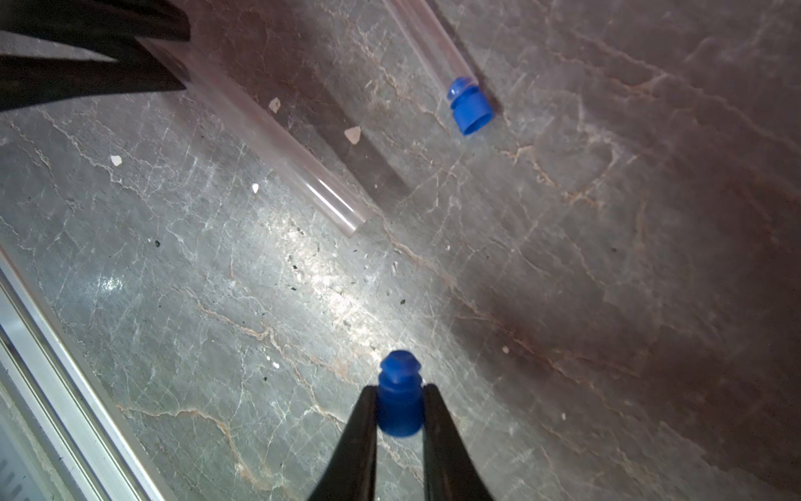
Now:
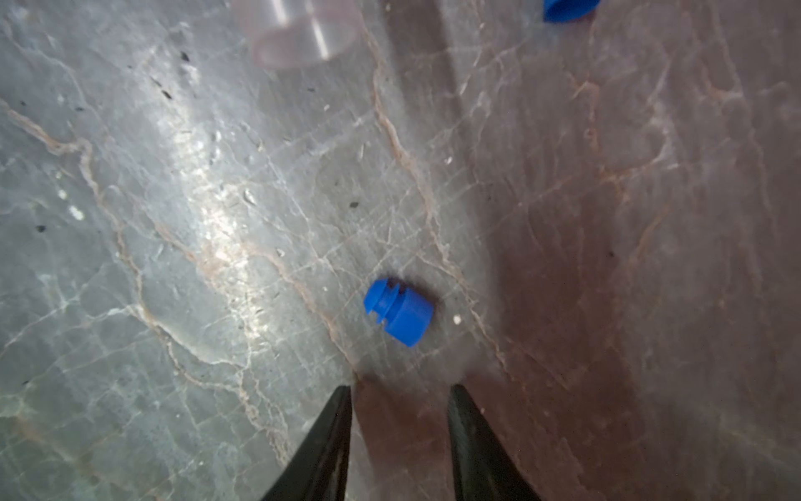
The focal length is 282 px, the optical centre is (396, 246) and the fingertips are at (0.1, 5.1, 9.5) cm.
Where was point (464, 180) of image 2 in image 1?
[464, 254]
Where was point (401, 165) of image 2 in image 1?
[420, 265]
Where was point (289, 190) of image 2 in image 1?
[365, 309]
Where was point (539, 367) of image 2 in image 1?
[597, 364]
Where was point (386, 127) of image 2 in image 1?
[402, 248]
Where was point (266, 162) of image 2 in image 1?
[347, 300]
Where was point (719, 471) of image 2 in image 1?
out of view
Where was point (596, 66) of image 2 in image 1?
[521, 134]
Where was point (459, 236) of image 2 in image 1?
[478, 292]
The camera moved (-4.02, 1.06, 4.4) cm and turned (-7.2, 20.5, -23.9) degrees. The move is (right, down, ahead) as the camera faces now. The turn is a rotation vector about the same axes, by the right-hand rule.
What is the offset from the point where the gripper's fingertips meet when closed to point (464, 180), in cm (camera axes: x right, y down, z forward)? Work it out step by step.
Match in image 1: (464, 254)
Lens distortion: small
With the camera's turn undone = (464, 254) rotated by (7.2, -20.5, 23.9) degrees = (363, 225)
Disparity in x = 363 - 464 = -101 px
Pixels from centre = 363 - 396 = -33 px
Depth = (focal length × move right - pixels from centre × move ahead) / disparity = (282 × (-4.02) - (-33) × 4.4) / (-101) = (-1133.64 - (-145.2)) / (-101) = -988.44 / (-101) = 9.8 cm
Right of the camera ≈ 2.4 cm
Down from the camera ≈ -2.1 cm
Offset = (right, down, depth) - fingertips = (2.4, -2.1, 9.8) - (0.1, 5.1, 9.5) = (2.3, -7.2, 0.3) cm
Would the fingertips close on that exact spot? no
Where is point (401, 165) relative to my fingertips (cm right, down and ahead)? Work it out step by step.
Match in image 1: (420, 265)
Lens distortion: small
With the camera's turn undone = (420, 265) rotated by (7.2, -20.5, 23.9) degrees = (317, 217)
Disparity in x = 317 - 401 = -84 px
Pixels from centre = 317 - 396 = -79 px
Depth = (focal length × move right - pixels from centre × move ahead) / disparity = (282 × (-4.02) - (-79) × 4.4) / (-84) = (-1133.64 - (-347.6)) / (-84) = -786.04 / (-84) = 9.4 cm
Right of the camera ≈ 0.2 cm
Down from the camera ≈ -2.5 cm
Offset = (right, down, depth) - fingertips = (0.2, -2.5, 9.4) - (0.1, 5.1, 9.5) = (0.1, -7.6, -0.1) cm
Would the fingertips close on that exact spot? no
